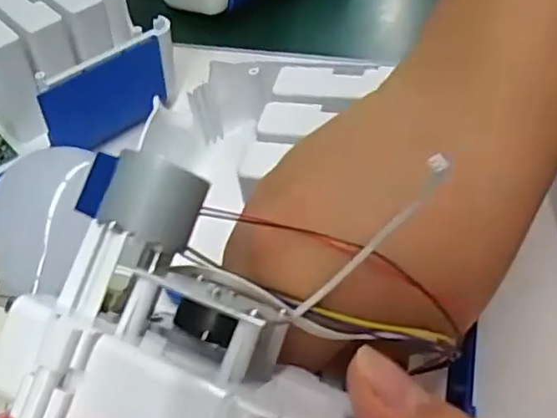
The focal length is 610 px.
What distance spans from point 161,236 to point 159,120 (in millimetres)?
160

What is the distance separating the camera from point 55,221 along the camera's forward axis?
233mm

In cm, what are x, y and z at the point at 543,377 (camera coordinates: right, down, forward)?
(10.4, 6.7, 25.4)

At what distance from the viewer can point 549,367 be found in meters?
0.253

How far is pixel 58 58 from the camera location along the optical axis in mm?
300

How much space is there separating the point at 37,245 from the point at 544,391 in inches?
8.13

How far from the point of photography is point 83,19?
0.982 ft

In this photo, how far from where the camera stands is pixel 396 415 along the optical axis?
0.399ft

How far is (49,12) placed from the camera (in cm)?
29.3

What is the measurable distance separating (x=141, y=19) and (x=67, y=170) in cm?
24.0

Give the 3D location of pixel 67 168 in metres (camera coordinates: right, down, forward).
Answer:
(-0.086, -0.017, 0.242)

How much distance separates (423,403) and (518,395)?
0.505 feet

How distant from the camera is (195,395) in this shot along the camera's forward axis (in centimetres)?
11.1

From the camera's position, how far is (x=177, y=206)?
141 mm

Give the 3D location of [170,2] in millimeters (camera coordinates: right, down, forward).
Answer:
(-73, -138, 402)

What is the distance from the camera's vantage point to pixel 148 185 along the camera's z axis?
0.452 ft
